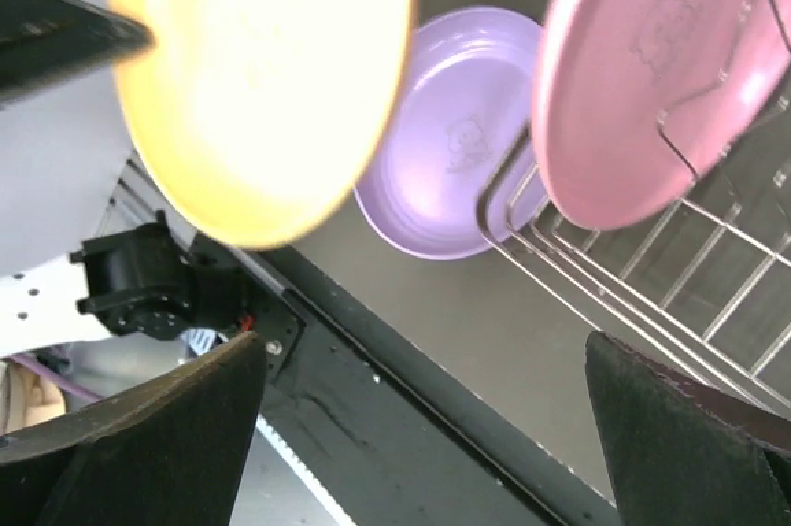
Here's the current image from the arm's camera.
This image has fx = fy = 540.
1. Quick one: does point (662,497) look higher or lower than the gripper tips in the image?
In the image, point (662,497) appears lower than the gripper tips.
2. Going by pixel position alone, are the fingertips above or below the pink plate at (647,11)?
The fingertips appear below the pink plate at (647,11) in the frame.
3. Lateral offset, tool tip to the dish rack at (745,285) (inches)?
I'd say 7.4 in right.
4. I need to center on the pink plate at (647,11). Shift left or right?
That's right.
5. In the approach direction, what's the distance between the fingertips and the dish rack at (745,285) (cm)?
Looks like 11.9 cm.
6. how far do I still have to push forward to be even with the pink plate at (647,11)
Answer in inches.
6.6 in ahead.
